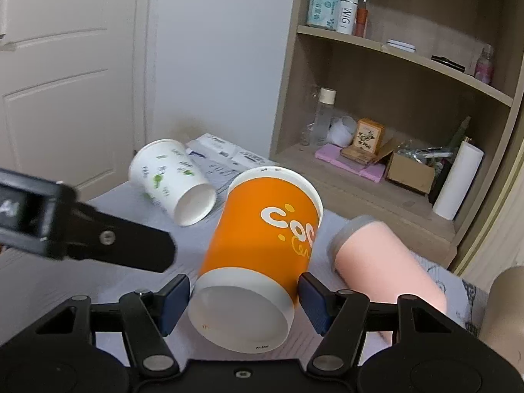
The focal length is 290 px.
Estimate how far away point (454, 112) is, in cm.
57.4
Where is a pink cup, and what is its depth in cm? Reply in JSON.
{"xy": [385, 264], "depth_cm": 20.4}
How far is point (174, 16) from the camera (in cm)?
101.0
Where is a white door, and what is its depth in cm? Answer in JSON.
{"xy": [34, 63], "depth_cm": 71.9}
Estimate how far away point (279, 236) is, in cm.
13.5
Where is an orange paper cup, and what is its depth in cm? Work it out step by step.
Pixel: (266, 241)
Edge pixels: (209, 245), (302, 273)
Size in pixels = sqrt((302 - 209)^2 + (273 - 245)^2) = 97 px
Actual size: about 4.7 cm
Distance = focal length * actual size / size in pixels = 290 * 4.7 / 97 = 14.1 cm
